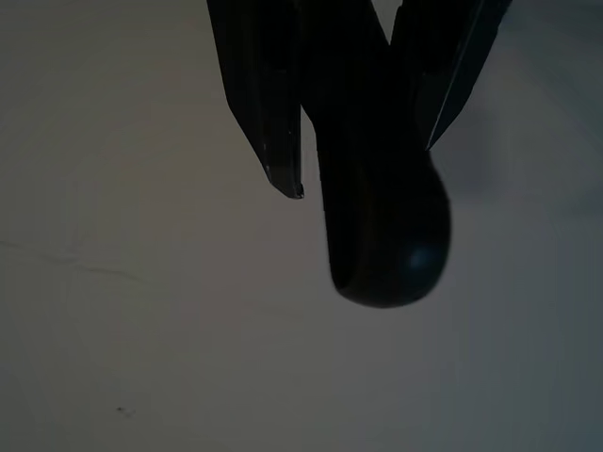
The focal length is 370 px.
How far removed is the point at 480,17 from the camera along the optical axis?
0.061 metres

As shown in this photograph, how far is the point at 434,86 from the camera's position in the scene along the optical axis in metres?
0.072

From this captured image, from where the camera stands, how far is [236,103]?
0.241ft

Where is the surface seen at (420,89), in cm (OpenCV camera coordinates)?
(2.3, -2.8, 7.3)

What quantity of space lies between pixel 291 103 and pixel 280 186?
2.8 centimetres

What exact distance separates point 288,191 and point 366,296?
0.131 ft

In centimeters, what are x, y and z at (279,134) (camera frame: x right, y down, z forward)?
(-0.5, -2.0, 7.6)

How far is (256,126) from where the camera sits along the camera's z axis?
0.245 feet

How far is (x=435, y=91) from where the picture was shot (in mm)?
72

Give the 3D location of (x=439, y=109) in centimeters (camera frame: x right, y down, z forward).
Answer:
(2.8, -2.5, 7.5)

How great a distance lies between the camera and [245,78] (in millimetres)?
67

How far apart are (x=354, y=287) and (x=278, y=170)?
0.035m

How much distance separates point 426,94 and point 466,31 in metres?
0.013

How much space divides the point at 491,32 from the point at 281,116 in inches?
1.56

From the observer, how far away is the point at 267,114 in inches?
2.80

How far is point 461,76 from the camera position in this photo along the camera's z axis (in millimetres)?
69

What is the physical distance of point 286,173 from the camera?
0.089 metres
